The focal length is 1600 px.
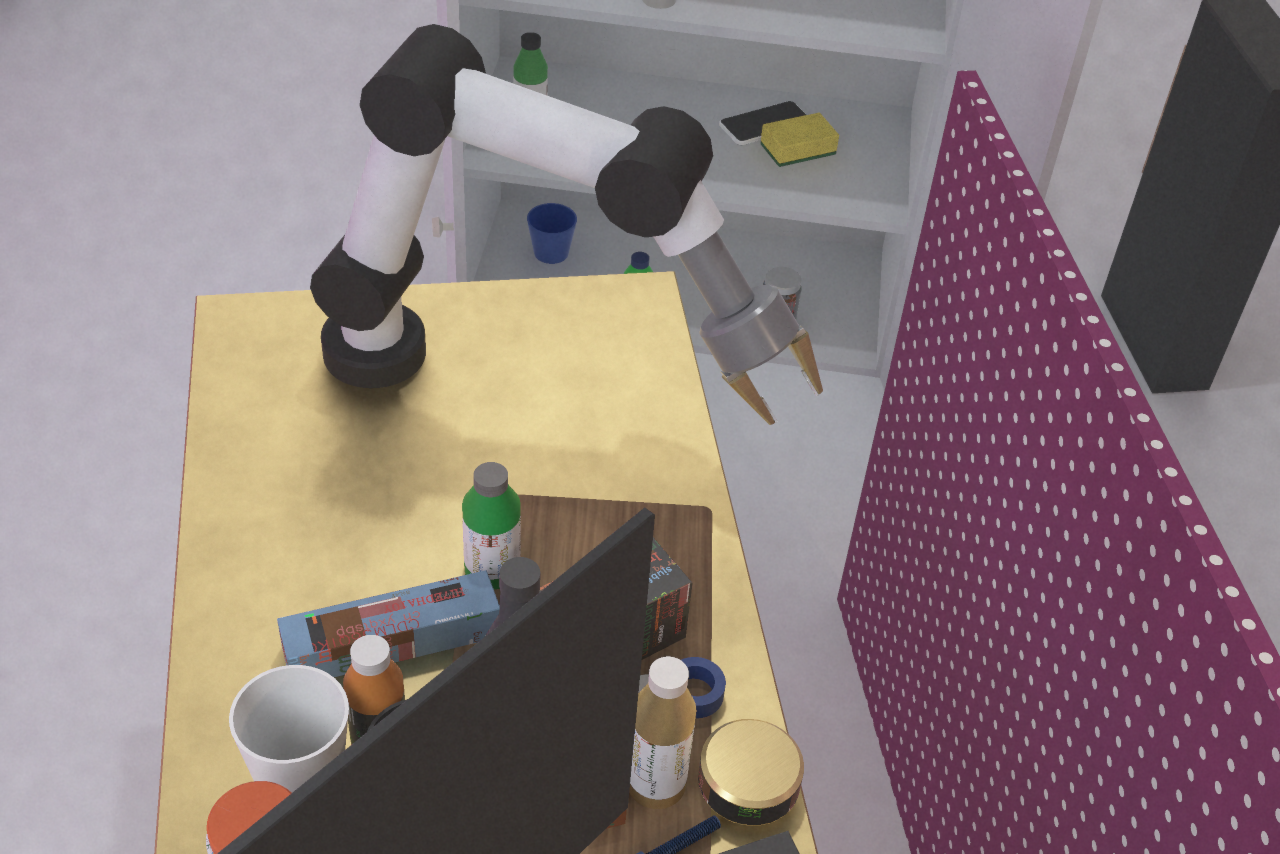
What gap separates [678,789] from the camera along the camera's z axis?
1.30 metres

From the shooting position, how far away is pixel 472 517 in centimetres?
139.7

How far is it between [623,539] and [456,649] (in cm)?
54.7

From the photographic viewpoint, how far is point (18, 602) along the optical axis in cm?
220.9

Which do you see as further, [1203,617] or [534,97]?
[534,97]

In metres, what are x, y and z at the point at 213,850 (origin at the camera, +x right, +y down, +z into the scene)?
(-0.299, 0.297, 1.118)

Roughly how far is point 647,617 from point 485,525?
0.16 meters

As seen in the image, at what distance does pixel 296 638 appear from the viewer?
1.36m

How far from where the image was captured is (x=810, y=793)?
6.773ft

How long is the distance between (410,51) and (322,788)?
2.563 feet

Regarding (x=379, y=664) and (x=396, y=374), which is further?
(x=396, y=374)

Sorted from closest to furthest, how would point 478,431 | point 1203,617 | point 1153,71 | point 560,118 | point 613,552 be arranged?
point 613,552 → point 1203,617 → point 560,118 → point 478,431 → point 1153,71

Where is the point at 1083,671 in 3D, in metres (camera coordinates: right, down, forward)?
(0.401, 0.221, 1.444)

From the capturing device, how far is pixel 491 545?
1413 mm

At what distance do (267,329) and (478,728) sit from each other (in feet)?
2.96

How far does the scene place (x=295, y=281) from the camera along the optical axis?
271.5cm

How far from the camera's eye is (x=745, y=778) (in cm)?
129.1
